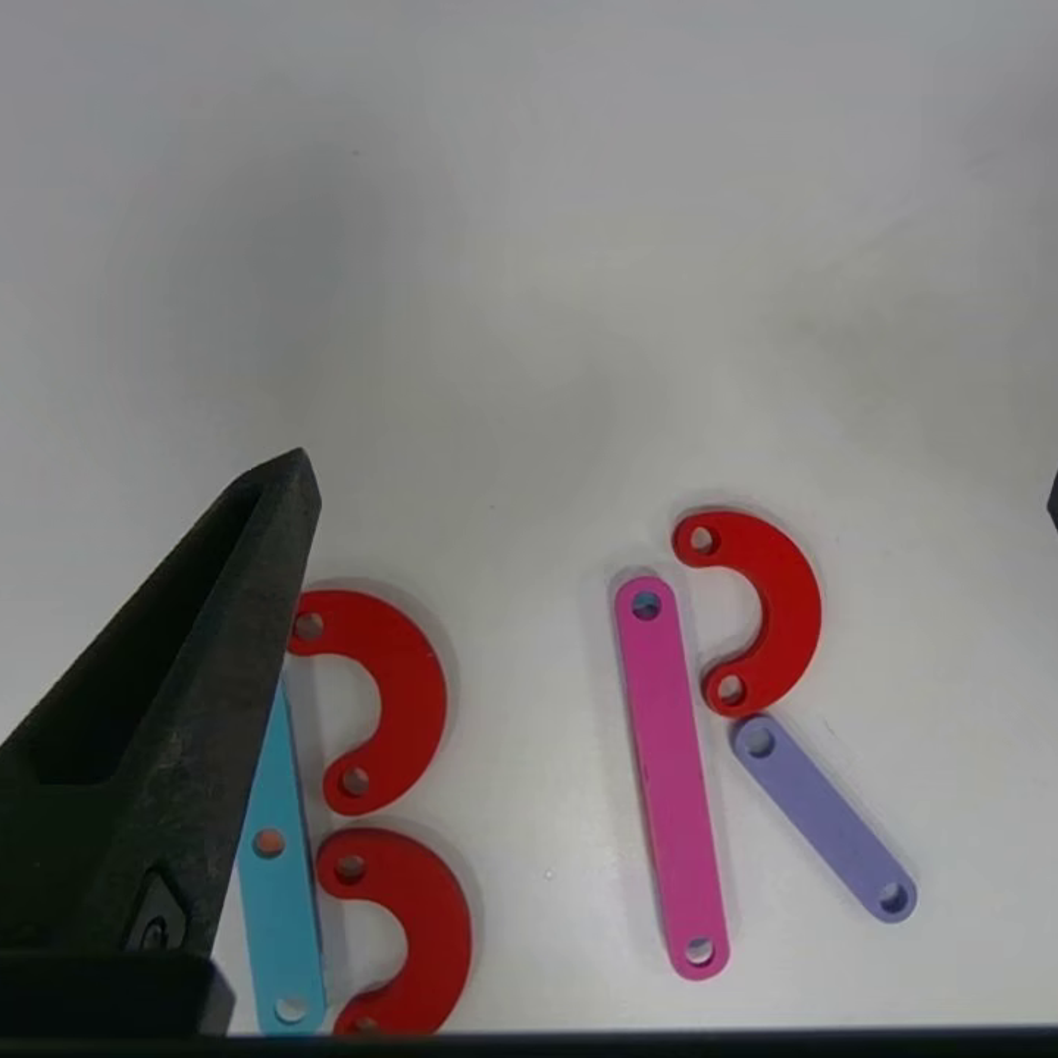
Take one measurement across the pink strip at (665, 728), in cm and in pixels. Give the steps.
True span ≈ 13.3 cm
Endpoints: (642, 576), (703, 977)
Span in the image = √((703 − 642)² + (977 − 576)²) = 406 px
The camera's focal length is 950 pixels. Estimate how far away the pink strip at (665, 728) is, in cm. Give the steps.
Distance = focal length × true span ÷ span in the image = 950 × 13.3 ÷ 406 = 31.1 cm
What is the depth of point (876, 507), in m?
0.328
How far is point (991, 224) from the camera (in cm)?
34.0
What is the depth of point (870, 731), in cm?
32.4
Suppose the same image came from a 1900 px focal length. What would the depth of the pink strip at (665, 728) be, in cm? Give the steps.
Distance = focal length × true span ÷ span in the image = 1900 × 13.3 ÷ 406 = 62.2 cm
